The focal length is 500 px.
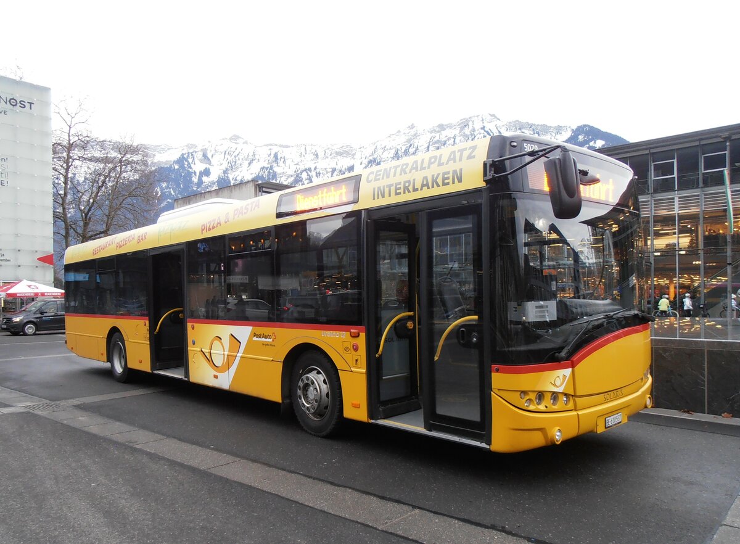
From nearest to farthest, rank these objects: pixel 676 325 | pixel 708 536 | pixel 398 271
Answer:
pixel 708 536, pixel 398 271, pixel 676 325

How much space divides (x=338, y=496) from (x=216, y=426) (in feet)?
10.1

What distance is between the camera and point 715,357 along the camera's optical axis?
6.47 m

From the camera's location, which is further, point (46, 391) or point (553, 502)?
point (46, 391)

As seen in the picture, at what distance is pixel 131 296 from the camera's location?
9.68 meters

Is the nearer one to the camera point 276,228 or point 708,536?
point 708,536

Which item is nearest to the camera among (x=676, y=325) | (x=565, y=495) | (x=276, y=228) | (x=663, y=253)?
(x=565, y=495)

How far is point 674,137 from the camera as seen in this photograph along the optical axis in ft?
82.7

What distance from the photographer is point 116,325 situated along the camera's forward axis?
1029cm

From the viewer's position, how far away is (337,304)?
574cm

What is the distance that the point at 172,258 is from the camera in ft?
29.2

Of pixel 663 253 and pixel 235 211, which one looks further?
pixel 663 253

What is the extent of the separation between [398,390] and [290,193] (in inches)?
114

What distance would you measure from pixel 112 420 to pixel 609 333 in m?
6.69

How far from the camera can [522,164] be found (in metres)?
4.29

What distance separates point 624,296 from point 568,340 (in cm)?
120

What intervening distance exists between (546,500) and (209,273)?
567 cm

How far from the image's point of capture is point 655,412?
6.82 meters

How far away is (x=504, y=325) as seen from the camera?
4.24 metres

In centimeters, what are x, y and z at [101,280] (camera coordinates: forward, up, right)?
(1071, -18, -572)

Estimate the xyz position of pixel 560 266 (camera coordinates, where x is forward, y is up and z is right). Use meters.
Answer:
(4.44, 0.05, 1.69)

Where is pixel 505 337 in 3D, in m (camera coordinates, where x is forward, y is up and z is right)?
(4.23, -0.55, 1.14)

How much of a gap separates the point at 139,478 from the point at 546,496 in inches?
148
